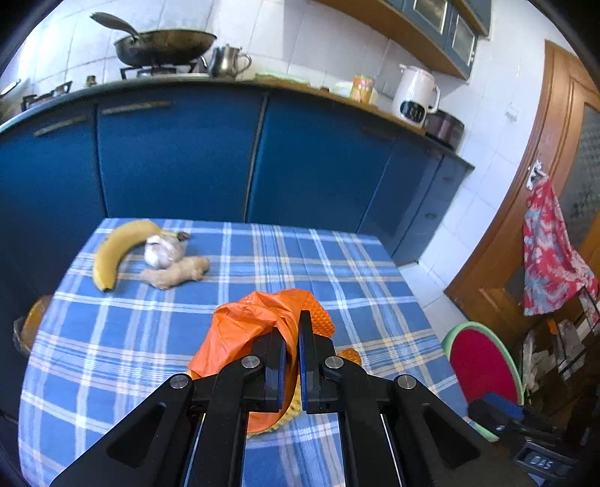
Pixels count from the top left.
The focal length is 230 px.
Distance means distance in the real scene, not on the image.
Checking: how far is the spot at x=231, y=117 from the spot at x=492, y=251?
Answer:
Close to 1.384 m.
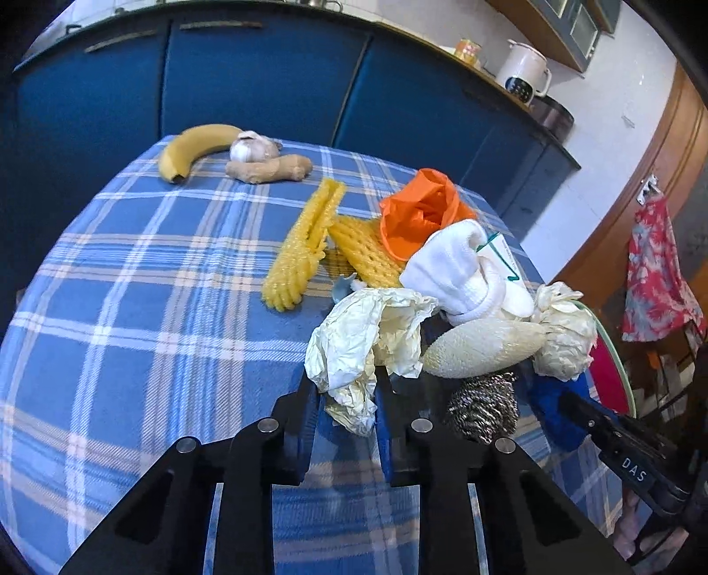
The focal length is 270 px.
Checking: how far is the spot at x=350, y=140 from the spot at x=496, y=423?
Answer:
Close to 0.617 m.
